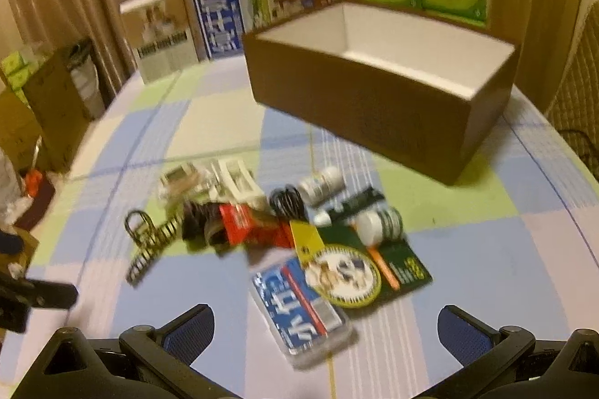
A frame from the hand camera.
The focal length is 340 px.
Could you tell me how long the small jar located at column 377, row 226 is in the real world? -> about 4.4 centimetres
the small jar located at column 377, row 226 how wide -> about 3.0 centimetres
